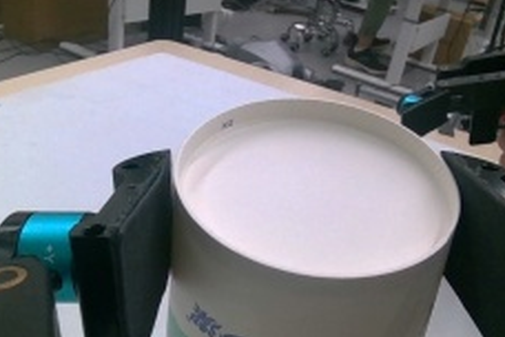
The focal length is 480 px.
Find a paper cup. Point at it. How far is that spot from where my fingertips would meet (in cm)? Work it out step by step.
Where the fingertips would meet: pixel (306, 208), depth ≈ 11.2 cm
Paper cup: pixel (317, 205), depth ≈ 9.3 cm
Forward = object depth - fingertip depth = 9.3 - 11.2 = -1.9 cm
Right of the fingertips ≈ 0.0 cm
Down from the fingertips ≈ -0.2 cm
Total distance = sqrt(forward^2 + right^2 + down^2) = sqrt((-1.9)^2 + 0.0^2 + (-0.2)^2) = 1.9 cm
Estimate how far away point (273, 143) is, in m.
0.112
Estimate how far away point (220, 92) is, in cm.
56.6
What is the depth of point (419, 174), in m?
0.103
